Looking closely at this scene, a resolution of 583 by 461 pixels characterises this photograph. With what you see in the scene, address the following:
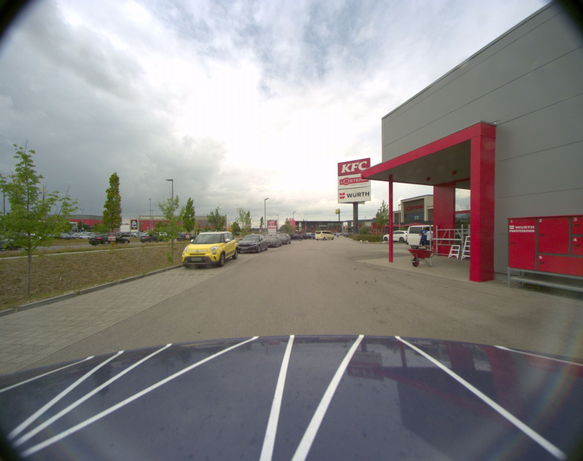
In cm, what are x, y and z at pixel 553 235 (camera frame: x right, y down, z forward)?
(541, 6, 424)

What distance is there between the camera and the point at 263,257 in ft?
44.5

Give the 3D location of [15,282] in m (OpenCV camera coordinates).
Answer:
(-12.21, 2.17, 9.02)

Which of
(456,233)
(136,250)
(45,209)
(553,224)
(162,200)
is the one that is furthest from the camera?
(136,250)

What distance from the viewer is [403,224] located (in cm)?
4579

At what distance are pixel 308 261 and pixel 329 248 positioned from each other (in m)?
9.05

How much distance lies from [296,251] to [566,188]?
14.4m

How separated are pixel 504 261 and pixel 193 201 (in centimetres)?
3315

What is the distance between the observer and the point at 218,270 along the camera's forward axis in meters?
9.29

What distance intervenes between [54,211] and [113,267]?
694 cm

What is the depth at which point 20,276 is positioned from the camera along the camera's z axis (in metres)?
9.49

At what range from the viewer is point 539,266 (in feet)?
14.5

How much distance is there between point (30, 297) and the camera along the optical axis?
25.3 feet

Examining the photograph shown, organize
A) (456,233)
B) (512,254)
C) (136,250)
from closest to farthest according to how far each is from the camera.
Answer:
(512,254), (456,233), (136,250)

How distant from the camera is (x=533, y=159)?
4928 mm

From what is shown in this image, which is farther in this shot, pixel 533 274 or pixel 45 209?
pixel 45 209

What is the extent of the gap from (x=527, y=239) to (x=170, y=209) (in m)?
18.1

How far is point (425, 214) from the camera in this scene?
44682 mm

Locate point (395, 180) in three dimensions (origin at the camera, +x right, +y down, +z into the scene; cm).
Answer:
(498, -254, 995)

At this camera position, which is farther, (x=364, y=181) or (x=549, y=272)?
(x=364, y=181)

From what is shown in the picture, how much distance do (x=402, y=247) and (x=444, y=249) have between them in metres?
9.44

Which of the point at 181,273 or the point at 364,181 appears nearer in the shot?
the point at 181,273

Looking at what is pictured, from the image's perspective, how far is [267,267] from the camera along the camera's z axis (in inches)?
377
